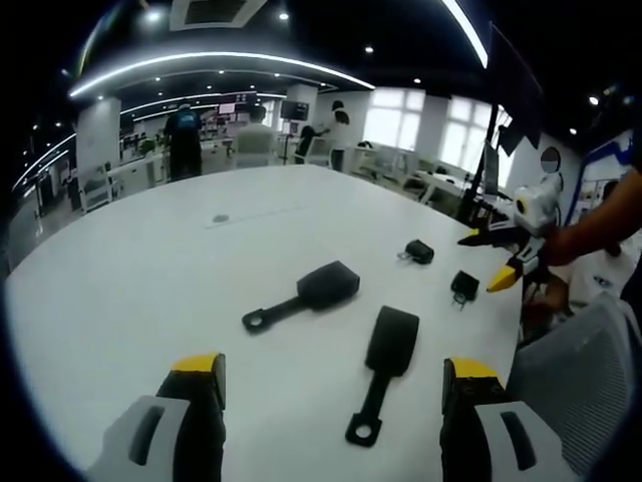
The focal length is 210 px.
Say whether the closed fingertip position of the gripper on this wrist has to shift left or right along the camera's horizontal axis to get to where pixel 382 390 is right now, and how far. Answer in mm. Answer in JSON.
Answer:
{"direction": "right", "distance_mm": 47}

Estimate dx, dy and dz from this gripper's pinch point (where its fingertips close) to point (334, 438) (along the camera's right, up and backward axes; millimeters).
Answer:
(0, -96, -19)

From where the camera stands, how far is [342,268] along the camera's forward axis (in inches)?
11.45

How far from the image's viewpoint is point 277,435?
5.11 inches

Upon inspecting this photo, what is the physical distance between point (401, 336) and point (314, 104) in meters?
6.376

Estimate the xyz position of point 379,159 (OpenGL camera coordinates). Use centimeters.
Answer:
(93.4, 190.4, -368.1)

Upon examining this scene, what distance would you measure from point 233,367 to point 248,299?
99mm

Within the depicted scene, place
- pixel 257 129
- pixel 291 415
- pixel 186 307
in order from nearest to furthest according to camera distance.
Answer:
pixel 291 415
pixel 186 307
pixel 257 129

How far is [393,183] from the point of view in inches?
126.57

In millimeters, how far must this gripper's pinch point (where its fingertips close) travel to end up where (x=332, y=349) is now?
109

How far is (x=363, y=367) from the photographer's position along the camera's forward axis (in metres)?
0.201

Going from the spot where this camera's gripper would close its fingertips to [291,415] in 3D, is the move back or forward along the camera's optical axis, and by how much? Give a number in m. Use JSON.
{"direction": "forward", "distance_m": 0.033}

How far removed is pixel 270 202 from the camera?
0.556 meters

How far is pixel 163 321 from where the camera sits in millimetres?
197

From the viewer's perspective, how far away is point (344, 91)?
442.9 cm

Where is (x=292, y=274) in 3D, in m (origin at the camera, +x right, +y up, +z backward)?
(-0.058, -0.024, -0.313)

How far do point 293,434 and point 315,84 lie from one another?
648.3cm

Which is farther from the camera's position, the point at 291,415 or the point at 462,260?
the point at 462,260

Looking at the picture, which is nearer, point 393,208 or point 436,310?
point 436,310

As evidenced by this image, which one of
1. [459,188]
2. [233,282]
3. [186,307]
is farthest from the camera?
[459,188]

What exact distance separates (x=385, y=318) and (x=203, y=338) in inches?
8.12

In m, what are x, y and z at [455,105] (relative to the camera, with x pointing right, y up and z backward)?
(2.428, 2.966, -2.789)

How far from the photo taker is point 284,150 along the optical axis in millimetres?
3138

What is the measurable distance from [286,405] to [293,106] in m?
4.286

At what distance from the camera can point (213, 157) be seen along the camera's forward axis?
7.572ft

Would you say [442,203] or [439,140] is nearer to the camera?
[442,203]

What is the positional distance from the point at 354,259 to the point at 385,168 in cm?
379.3
